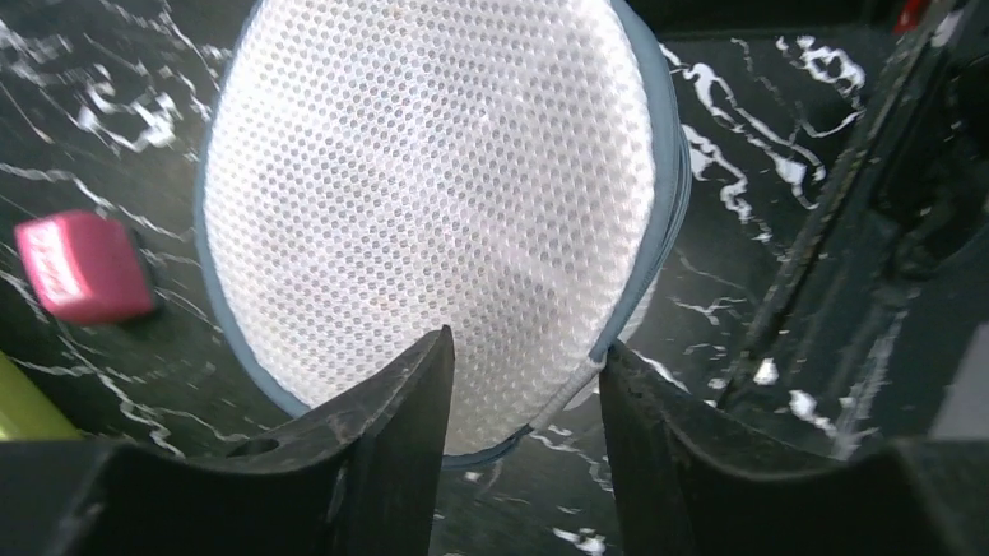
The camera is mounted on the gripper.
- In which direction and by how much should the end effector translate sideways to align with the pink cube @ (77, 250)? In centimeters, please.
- 16.9 cm left, more or less.
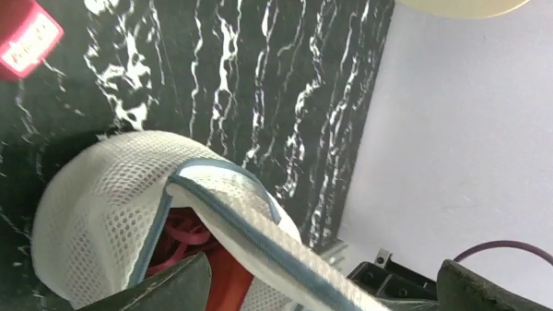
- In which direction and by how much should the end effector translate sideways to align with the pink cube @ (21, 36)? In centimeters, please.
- 14.0 cm left, more or less.
